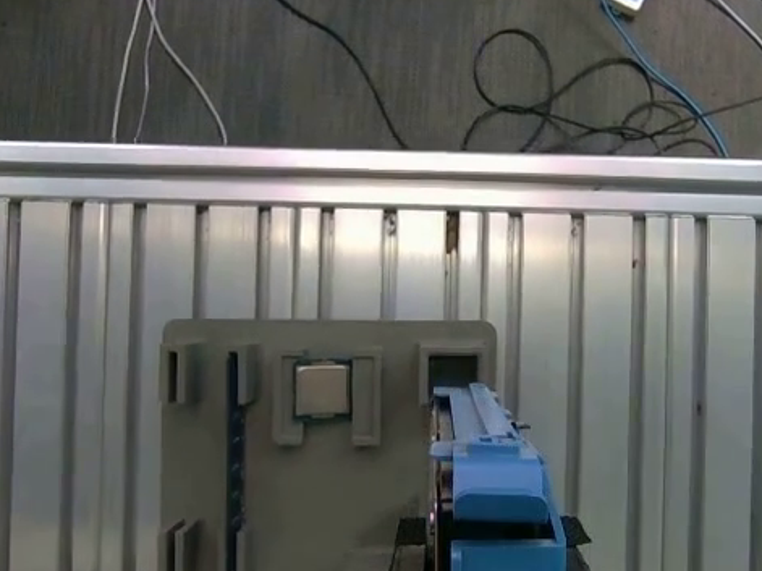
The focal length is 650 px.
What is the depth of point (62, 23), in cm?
126.4
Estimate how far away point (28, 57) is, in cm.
126.1
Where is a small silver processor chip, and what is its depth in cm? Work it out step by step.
Pixel: (321, 389)
Edges: (322, 361), (322, 418)
Apparent size = 418 - 361 = 57 px
True size ≈ 3.4 cm
Distance from the camera = focal length * true size / apparent size = 650 * 3.4 / 57 = 38.8 cm
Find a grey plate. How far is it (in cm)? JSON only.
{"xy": [334, 518], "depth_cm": 39.6}
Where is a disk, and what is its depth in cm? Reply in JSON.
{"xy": [476, 437], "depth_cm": 15.1}
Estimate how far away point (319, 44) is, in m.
1.266
